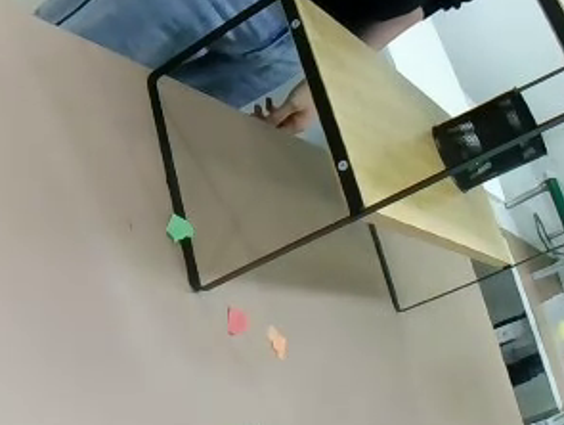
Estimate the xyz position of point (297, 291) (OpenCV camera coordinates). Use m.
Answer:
(0.016, 0.081, 0.704)

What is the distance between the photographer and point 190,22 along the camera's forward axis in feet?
2.523

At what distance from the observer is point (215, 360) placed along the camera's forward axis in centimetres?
54.3

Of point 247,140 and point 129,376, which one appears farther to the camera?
point 247,140

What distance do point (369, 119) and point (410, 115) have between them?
136 mm

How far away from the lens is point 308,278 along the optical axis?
73.4 cm

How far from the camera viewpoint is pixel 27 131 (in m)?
0.470

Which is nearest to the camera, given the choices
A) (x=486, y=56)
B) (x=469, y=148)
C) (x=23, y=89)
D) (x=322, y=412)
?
(x=23, y=89)

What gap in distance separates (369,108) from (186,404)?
0.289 m

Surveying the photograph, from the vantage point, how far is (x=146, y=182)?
56.6cm

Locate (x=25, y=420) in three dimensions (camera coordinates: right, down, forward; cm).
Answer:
(-14.9, 11.9, 37.0)

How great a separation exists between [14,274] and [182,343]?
0.155m

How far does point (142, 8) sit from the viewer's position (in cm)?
75.7

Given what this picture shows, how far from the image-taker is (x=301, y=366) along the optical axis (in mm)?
648

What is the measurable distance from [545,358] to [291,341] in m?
1.432

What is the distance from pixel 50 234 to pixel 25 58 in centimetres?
14.7

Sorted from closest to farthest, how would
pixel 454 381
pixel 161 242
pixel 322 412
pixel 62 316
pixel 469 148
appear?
pixel 62 316 → pixel 161 242 → pixel 322 412 → pixel 469 148 → pixel 454 381

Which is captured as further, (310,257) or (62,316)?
(310,257)

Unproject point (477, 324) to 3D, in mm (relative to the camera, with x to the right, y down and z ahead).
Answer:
(350, 199, 1199)

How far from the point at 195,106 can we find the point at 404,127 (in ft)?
0.681

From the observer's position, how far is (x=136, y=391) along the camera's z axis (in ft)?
1.504

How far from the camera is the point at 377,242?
939 millimetres

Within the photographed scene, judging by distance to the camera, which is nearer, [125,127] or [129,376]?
[129,376]
